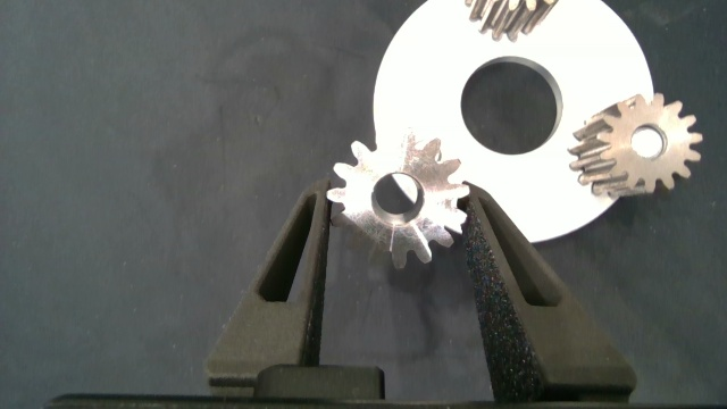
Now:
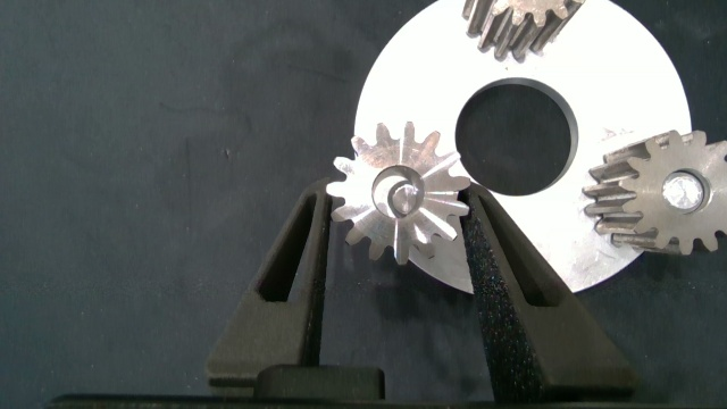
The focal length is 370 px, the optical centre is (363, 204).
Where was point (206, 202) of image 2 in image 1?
[238, 163]
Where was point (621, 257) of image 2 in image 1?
[600, 202]
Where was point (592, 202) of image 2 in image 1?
[575, 159]
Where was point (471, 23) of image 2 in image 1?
[473, 9]
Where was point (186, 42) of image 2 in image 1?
[220, 21]
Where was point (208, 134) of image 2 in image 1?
[240, 103]
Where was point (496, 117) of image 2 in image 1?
[494, 89]
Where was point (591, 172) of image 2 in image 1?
[574, 134]
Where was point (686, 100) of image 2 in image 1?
[649, 72]
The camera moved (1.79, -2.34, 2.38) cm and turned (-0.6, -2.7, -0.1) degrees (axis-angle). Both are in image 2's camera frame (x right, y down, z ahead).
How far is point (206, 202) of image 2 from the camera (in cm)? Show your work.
Same point in image 1: (238, 163)
Lens distortion: small
With the camera's turn undone = (238, 163) rotated by (0.6, 2.7, 0.1) degrees = (257, 159)
Disparity in x = 257 - 206 = 51 px
Pixels from centre = 257 - 363 = -106 px
Depth = (focal length * move right - pixels from centre * move ahead) / disparity = (370 * 1.79 - (-106) * 2.38) / 51 = (662.3 - (-252.28)) / 51 = 914.58 / 51 = 17.9 cm
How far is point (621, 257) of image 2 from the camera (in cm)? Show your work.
Same point in image 1: (600, 202)
Lens distortion: small
With the camera's turn undone = (600, 202) rotated by (0.6, 2.7, 0.1) degrees = (625, 198)
Disparity in y = 198 - 257 = -59 px
Pixels from centre = 198 - 204 = -6 px
Depth = (focal length * move down - pixels from centre * move ahead) / disparity = (370 * (-2.34) - (-6) * 2.38) / (-59) = (-865.8 - (-14.28)) / (-59) = -851.52 / (-59) = 14.4 cm
